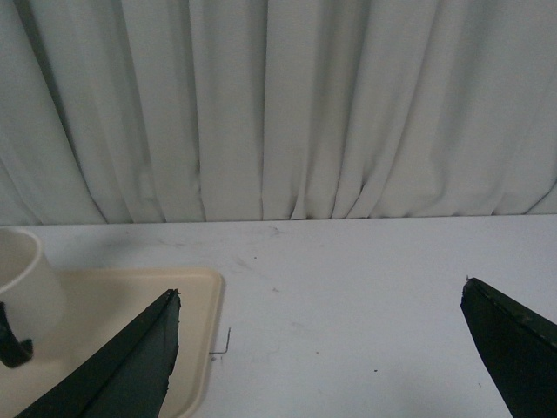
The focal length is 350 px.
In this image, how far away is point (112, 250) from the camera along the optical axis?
1.815ft

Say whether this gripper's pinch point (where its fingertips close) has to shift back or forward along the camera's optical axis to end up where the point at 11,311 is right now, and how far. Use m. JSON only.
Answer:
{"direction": "forward", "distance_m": 0.191}

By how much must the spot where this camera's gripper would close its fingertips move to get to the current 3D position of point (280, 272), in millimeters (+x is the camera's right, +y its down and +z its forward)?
(-5, 63, 406)

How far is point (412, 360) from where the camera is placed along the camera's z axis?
0.377m

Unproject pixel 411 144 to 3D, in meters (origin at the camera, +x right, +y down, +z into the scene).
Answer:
(0.204, -0.106, 0.532)

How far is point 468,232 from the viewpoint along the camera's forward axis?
58.8cm

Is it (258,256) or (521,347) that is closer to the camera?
(521,347)

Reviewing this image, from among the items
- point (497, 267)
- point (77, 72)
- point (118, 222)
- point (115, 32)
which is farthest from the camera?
point (118, 222)

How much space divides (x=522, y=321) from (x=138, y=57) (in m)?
0.479

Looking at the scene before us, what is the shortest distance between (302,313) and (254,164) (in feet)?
0.784

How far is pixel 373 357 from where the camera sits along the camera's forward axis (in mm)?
381

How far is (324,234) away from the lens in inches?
23.08

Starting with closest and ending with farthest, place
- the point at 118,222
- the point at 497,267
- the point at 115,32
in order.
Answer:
the point at 115,32
the point at 497,267
the point at 118,222

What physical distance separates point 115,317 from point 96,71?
312 millimetres

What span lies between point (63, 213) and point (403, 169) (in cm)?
58.4

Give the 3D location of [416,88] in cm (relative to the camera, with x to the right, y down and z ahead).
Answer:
(19.1, -17.3, 47.9)

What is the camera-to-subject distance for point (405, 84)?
462 mm

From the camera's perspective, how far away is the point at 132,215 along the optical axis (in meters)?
0.603

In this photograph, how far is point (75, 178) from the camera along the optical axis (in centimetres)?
55.1

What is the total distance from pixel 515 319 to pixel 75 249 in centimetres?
61.4

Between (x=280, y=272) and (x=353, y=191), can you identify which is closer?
(x=280, y=272)

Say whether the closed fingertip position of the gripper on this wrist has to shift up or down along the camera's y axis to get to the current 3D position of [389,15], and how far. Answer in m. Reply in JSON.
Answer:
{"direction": "up", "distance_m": 0.258}

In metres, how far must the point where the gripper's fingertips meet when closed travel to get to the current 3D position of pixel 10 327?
0.297

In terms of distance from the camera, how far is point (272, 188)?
0.570m

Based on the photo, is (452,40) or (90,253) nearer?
(452,40)

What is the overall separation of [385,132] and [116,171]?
1.348ft

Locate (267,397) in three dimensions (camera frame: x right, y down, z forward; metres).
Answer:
(-0.011, 0.183, 0.343)
